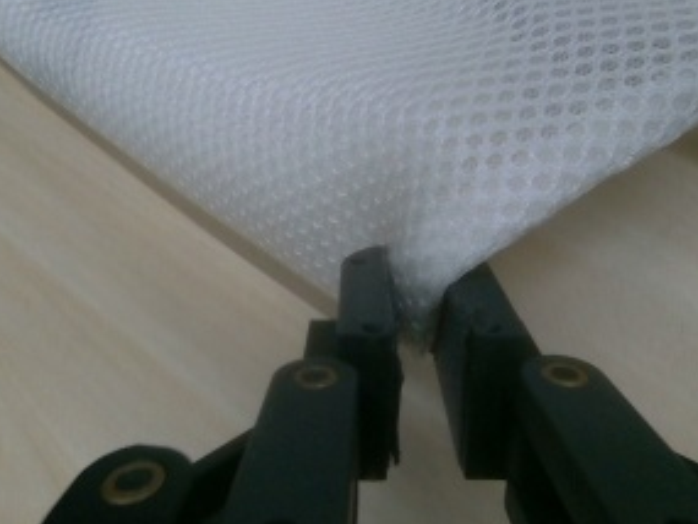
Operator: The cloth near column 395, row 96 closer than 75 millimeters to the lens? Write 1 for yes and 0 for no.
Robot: 0
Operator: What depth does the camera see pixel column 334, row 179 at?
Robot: 105 millimeters
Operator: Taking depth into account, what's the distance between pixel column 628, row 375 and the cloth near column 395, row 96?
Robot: 79 millimeters
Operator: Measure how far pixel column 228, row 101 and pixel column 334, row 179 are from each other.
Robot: 33 millimeters
